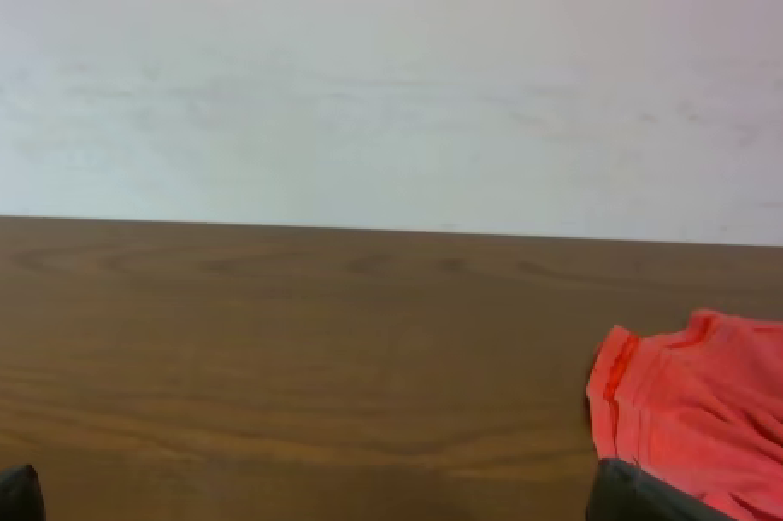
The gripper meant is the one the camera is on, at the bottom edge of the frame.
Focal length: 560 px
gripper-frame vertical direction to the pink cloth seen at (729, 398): down
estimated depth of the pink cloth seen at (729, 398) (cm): 35
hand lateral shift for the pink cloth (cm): 27 to the right
